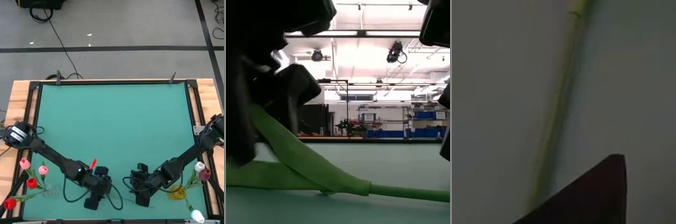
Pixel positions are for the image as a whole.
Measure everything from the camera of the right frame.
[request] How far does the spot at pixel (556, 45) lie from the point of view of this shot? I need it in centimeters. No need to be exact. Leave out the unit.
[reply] 16
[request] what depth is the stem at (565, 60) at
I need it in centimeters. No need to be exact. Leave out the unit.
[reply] 16
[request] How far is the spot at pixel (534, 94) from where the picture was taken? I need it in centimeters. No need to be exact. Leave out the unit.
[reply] 16
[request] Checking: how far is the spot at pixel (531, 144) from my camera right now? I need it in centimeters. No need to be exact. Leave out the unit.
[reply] 16
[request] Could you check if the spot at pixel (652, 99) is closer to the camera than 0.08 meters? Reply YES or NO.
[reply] NO
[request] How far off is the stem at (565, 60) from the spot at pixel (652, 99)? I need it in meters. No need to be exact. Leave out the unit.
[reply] 0.04
